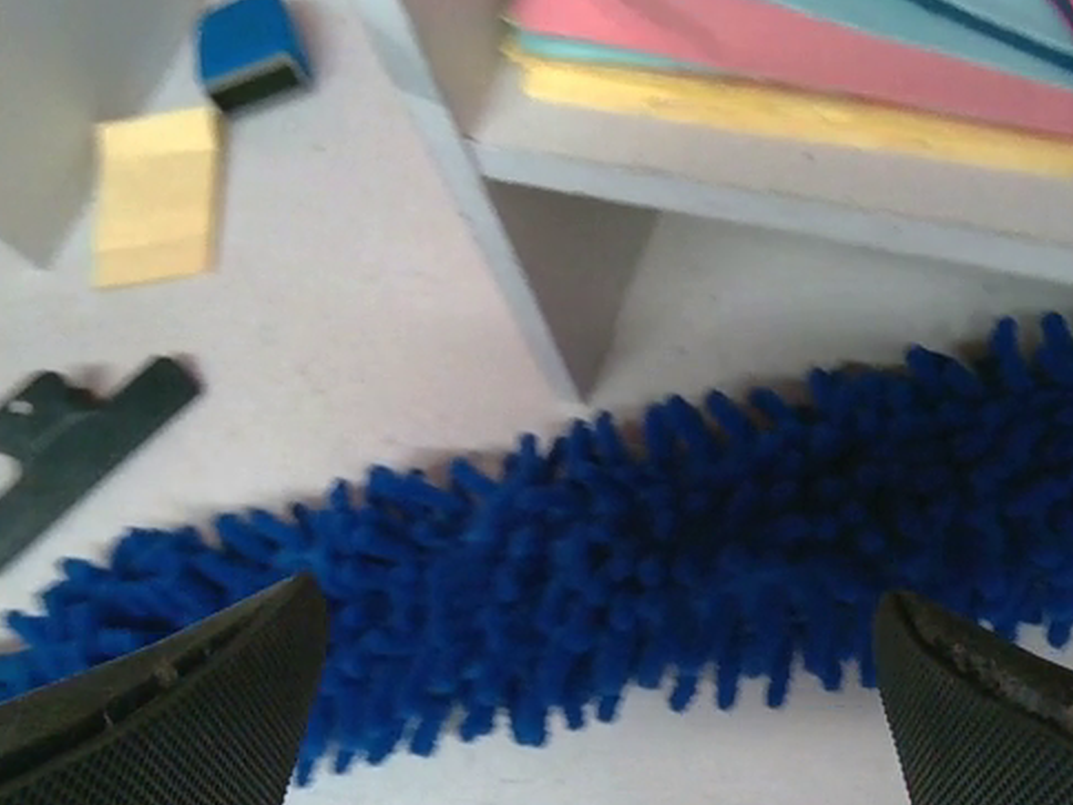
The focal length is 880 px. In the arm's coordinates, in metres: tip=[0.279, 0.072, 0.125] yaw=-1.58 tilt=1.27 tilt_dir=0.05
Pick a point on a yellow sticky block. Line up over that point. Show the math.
Yellow sticky block: at (158, 160)
Going straight down, the gripper lands at: (667, 699)
Error right in the picture ~ -0.209 m
Error up in the picture ~ 0.225 m
Picture right, in the arm's axes = (cos(yaw), sin(yaw)) = (cos(-1.58), sin(-1.58)) = (-0.009, -1.000)
Picture up, in the arm's axes = (-sin(yaw), cos(yaw)) = (1.000, -0.009)
Move = error right * picture right + error up * picture up = -0.209 * (-0.009, -1.000) + 0.225 * (1.000, -0.009) = (0.227, 0.207) m
New position = tip + move = (0.279, 0.072) + (0.227, 0.207) = (0.506, 0.279) m
Distance to move = sqrt(0.227**2 + 0.207**2) = 0.307 m
Lined up before the move (within 0.02 m)? 0.307 >= 0.02, so no
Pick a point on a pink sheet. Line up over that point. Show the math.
Pink sheet: at (612, 3)
Going straight down, the gripper lands at: (667, 699)
Error right in the picture ~ 0.006 m, ignoring height (the point only appears left of the landing spot because of the viewpoint)
Error up in the picture ~ 0.117 m
Picture right, in the arm's axes = (cos(yaw), sin(yaw)) = (cos(-1.58), sin(-1.58)) = (-0.009, -1.000)
Picture up, in the arm's axes = (-sin(yaw), cos(yaw)) = (1.000, -0.009)
Move = error right * picture right + error up * picture up = 0.006 * (-0.009, -1.000) + 0.117 * (1.000, -0.009) = (0.117, -0.007) m
New position = tip + move = (0.279, 0.072) + (0.117, -0.007) = (0.396, 0.065) m
Distance to move = sqrt(0.117**2 + (-0.007)**2) = 0.117 m
Lined up before the move (within 0.02 m)? 0.117 >= 0.02, so no
